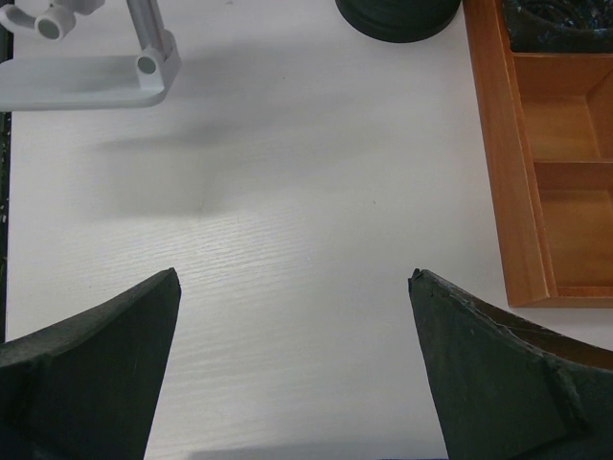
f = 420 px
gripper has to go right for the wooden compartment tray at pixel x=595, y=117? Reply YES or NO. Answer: YES
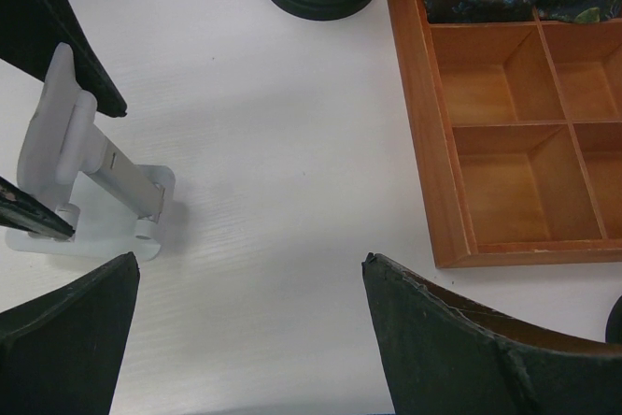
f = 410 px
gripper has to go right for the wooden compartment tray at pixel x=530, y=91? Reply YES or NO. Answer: YES
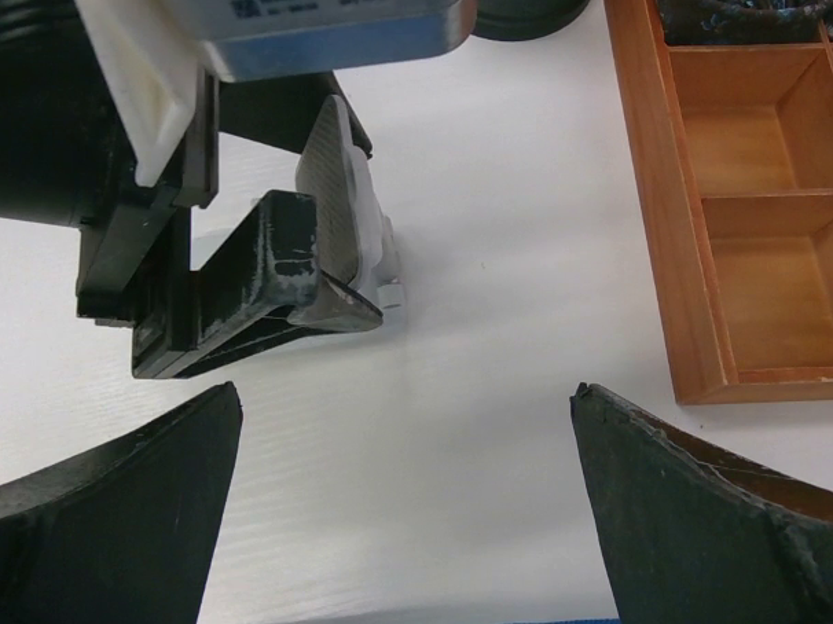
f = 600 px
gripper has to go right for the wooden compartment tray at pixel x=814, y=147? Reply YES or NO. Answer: YES
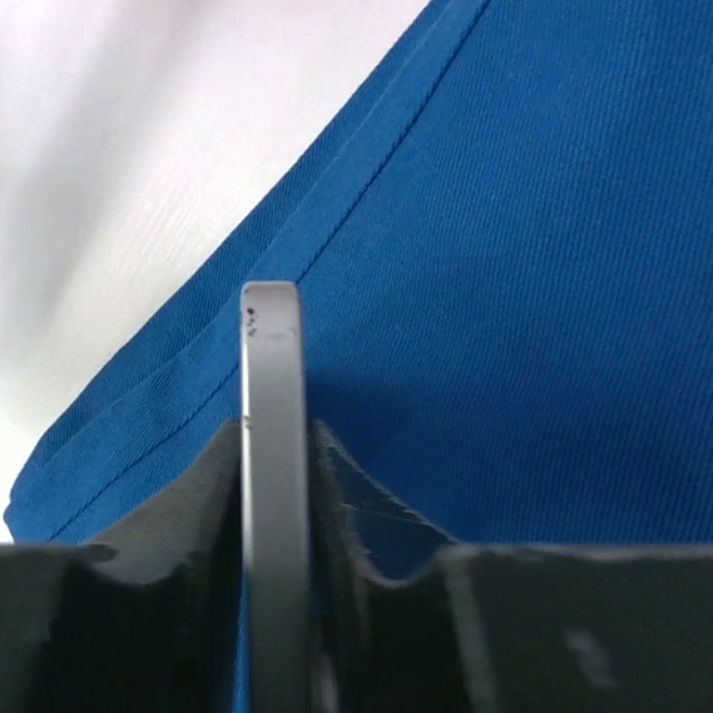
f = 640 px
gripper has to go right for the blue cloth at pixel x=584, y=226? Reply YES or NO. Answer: YES
